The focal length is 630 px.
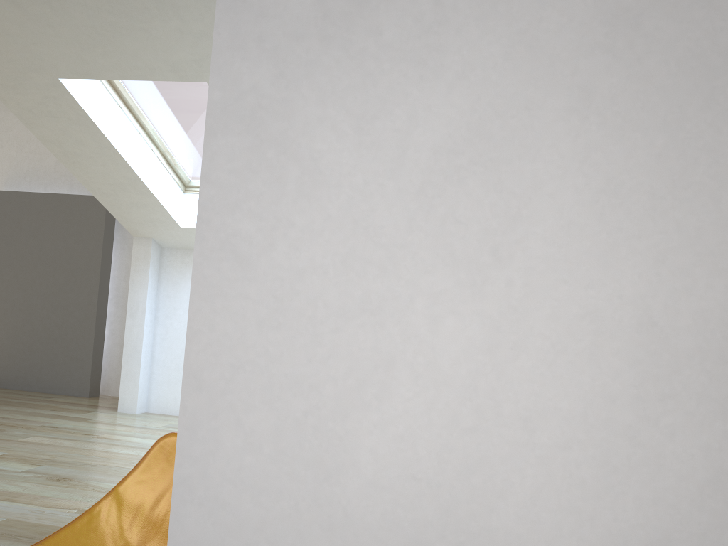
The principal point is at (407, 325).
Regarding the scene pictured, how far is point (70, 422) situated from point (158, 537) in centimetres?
464

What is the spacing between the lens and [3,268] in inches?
282

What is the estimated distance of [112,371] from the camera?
7.27 metres

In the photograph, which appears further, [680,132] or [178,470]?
[178,470]

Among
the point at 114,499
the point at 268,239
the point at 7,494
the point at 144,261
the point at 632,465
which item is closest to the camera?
the point at 632,465

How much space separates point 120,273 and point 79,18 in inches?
160

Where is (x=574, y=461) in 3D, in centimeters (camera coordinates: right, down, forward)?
(7, 6, 25)

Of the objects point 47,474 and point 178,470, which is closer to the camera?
point 178,470

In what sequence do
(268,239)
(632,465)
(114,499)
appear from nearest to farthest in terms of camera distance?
(632,465) → (268,239) → (114,499)

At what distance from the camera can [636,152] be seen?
10.0 inches

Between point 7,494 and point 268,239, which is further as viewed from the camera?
point 7,494

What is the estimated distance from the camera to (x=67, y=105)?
4419 millimetres

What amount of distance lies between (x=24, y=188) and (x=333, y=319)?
28.5 ft

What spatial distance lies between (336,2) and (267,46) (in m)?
0.04

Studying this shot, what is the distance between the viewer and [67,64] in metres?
4.03

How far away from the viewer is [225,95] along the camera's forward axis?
0.93 feet

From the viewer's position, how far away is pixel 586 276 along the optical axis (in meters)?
0.26

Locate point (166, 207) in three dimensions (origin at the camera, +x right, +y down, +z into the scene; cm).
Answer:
(-214, -105, 559)

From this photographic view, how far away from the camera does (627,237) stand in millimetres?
254

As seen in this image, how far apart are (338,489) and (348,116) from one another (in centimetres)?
16

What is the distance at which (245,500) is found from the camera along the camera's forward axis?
28 cm

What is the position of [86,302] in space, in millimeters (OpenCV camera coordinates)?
(-3564, -253, 7000)

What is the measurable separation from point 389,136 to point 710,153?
0.43 feet
